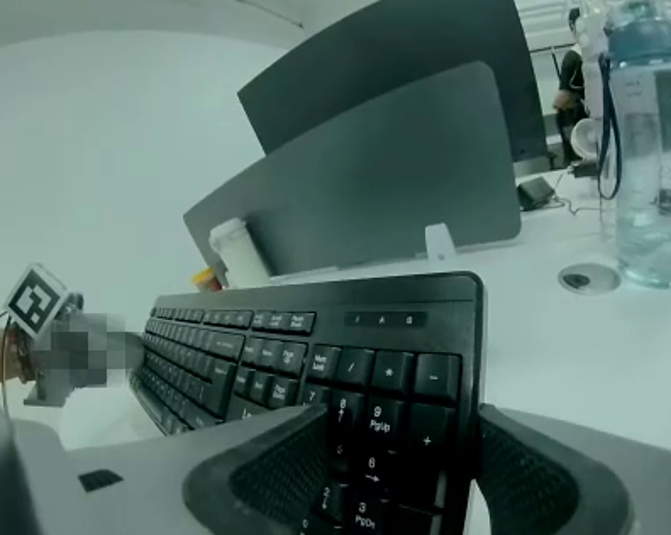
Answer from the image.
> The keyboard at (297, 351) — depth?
127 millimeters
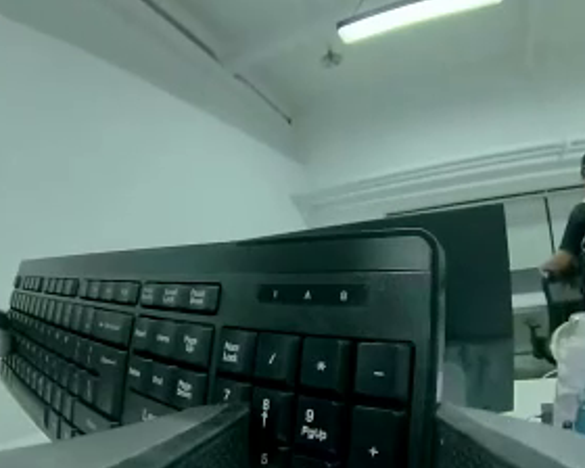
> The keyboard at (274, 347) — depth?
107 millimeters
